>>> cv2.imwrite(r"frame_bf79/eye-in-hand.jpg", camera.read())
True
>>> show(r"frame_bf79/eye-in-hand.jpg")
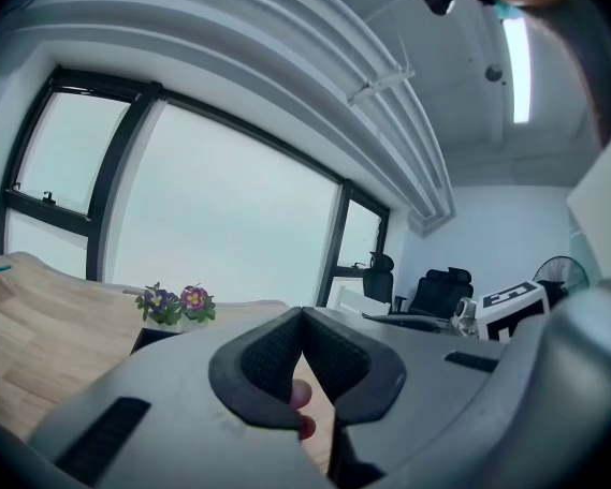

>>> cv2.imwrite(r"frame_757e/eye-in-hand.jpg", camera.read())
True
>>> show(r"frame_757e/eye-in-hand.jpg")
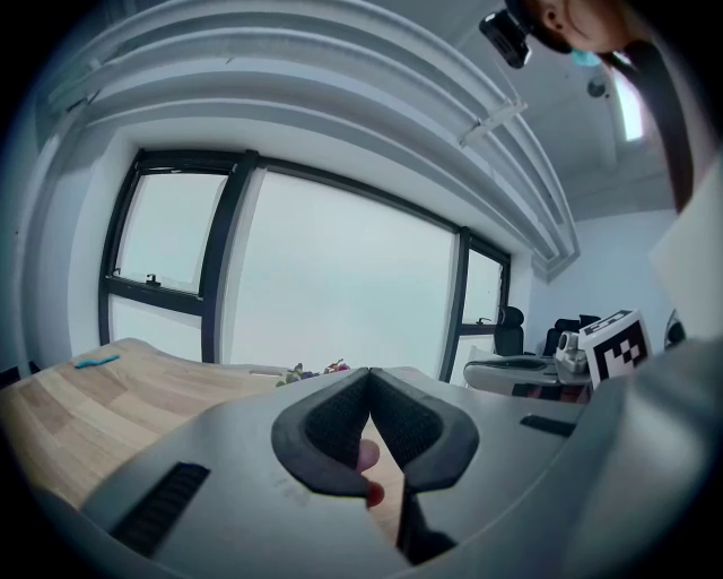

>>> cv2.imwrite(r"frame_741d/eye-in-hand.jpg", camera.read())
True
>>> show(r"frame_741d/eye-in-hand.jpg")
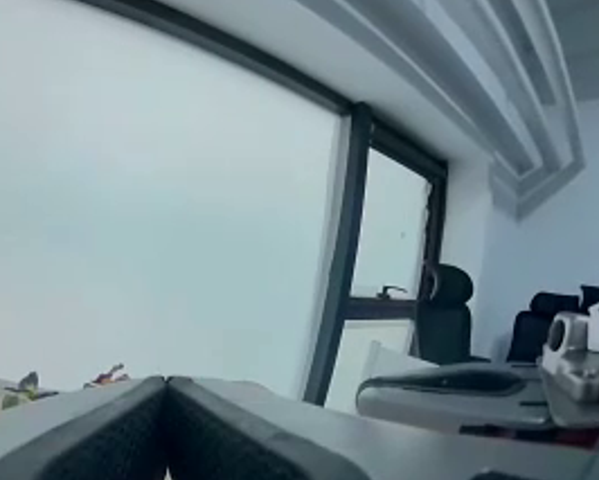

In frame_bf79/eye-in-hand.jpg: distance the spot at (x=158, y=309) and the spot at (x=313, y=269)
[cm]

121.3

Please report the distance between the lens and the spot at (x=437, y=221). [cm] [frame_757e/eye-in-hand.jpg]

121.8

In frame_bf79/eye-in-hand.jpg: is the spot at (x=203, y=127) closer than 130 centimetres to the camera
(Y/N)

Y

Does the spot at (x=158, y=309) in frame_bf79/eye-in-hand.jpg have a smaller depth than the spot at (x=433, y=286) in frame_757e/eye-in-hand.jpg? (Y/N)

Y

